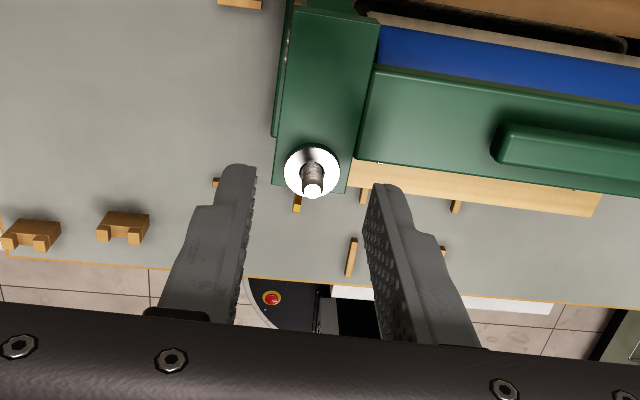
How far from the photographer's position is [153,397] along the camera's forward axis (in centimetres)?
6.3

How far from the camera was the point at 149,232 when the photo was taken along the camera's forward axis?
1.371 ft

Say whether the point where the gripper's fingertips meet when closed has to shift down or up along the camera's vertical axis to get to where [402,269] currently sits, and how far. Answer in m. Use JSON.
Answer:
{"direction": "down", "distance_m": 0.018}

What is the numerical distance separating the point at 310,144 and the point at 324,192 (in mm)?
20

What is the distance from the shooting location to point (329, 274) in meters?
0.45

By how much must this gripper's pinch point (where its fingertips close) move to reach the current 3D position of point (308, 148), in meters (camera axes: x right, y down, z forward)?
(-0.001, -0.019, 0.013)

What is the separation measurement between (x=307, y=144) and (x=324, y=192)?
0.02 meters

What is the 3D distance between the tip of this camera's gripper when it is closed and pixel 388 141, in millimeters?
40

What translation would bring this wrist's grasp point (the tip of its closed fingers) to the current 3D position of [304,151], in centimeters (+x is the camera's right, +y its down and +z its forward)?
(-0.3, -1.8, 1.4)

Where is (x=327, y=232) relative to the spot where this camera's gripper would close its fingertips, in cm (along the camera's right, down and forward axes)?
(1.0, 2.9, 25.9)

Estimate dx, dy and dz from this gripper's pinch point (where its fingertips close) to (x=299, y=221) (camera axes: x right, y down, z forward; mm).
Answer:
(-15, 19, 253)

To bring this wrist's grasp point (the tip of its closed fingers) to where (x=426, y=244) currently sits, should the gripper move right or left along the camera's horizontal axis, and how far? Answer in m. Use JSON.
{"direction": "right", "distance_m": 0.032}

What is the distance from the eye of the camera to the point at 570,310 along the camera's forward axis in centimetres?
164.5

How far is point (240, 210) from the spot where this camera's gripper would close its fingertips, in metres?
0.04

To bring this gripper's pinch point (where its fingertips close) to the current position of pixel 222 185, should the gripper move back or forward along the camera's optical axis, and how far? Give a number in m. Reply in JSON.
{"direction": "back", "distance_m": 0.022}

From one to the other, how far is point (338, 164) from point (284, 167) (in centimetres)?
2.0

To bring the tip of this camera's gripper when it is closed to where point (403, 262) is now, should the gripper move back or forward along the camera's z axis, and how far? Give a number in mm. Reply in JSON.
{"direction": "back", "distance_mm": 42}

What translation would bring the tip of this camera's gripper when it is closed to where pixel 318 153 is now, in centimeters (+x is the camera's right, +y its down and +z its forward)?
(0.2, -1.7, 1.4)

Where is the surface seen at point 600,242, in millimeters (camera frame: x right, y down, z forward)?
(256, 39, 439)

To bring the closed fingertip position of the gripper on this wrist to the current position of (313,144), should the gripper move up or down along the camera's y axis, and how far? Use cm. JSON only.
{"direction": "up", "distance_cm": 2.1}
